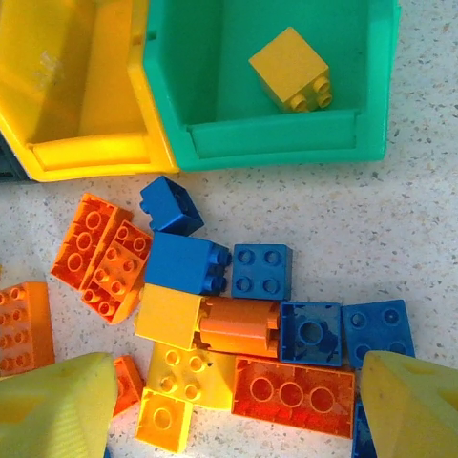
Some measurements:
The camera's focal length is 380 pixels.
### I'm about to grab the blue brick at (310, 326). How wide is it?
31 millimeters

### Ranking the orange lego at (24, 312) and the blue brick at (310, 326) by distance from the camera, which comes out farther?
the orange lego

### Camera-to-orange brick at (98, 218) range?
266 millimeters

